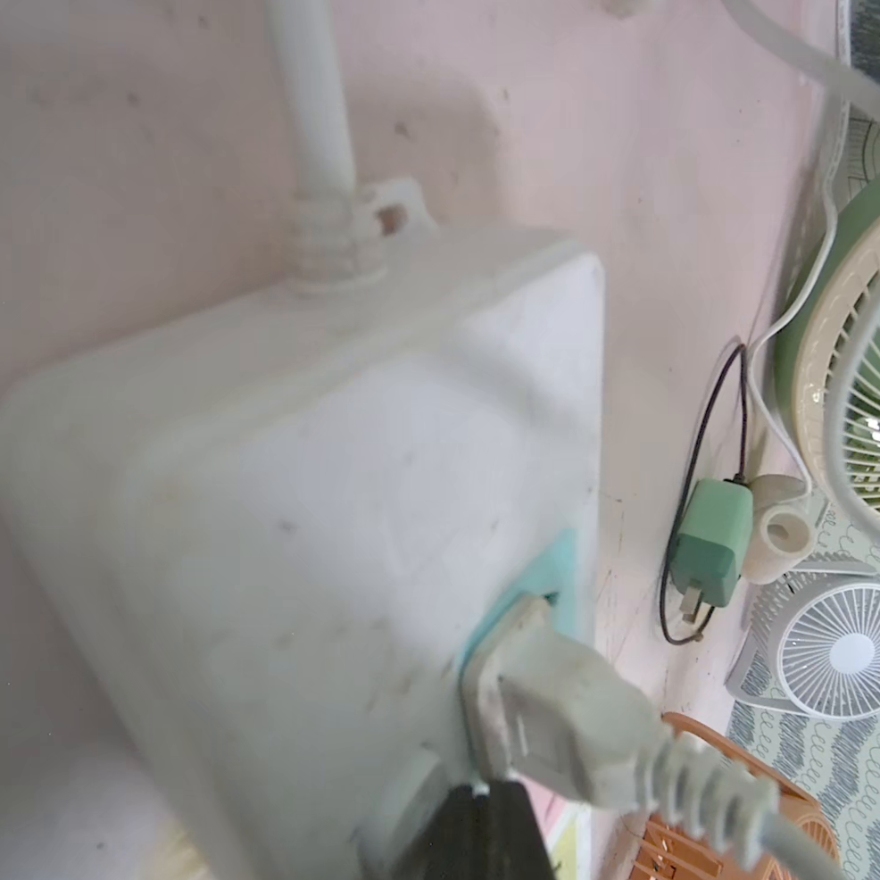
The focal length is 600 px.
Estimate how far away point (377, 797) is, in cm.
7.6
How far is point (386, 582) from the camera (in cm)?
6.7
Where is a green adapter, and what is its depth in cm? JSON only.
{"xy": [708, 550], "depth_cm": 27.7}
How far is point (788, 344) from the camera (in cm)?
34.3
